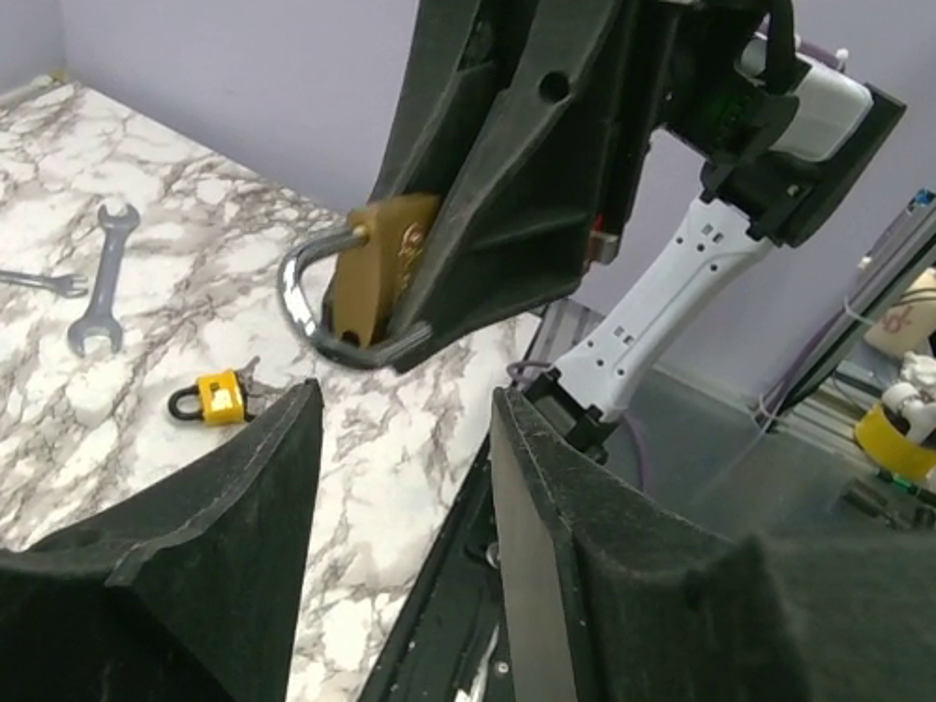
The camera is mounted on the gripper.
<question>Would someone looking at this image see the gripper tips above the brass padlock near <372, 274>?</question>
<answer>No.</answer>
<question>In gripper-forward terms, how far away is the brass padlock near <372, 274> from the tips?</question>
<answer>About 3.6 centimetres.</answer>
